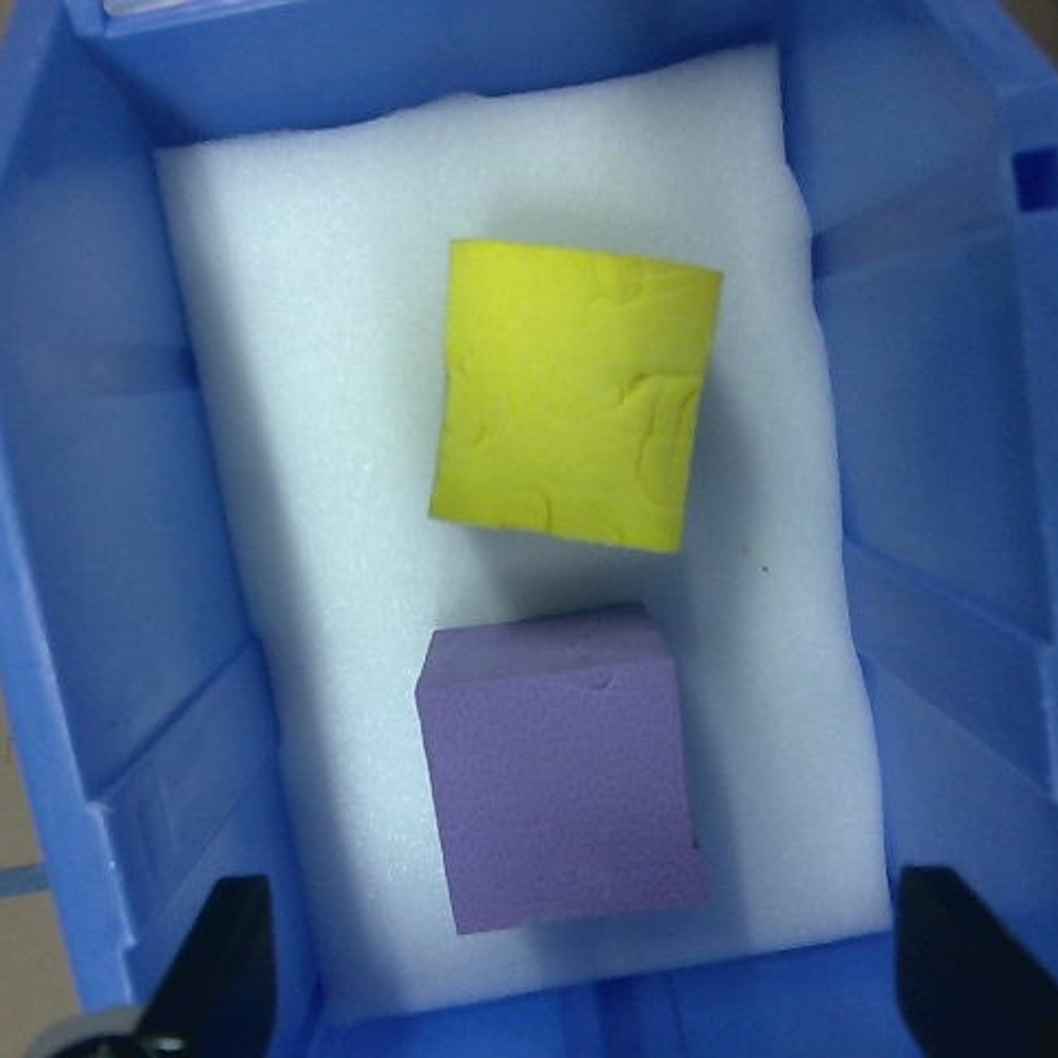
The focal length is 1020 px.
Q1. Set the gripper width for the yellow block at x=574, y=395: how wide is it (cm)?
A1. 5.6 centimetres

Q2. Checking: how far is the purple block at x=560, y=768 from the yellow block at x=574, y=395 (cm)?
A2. 8.5 centimetres

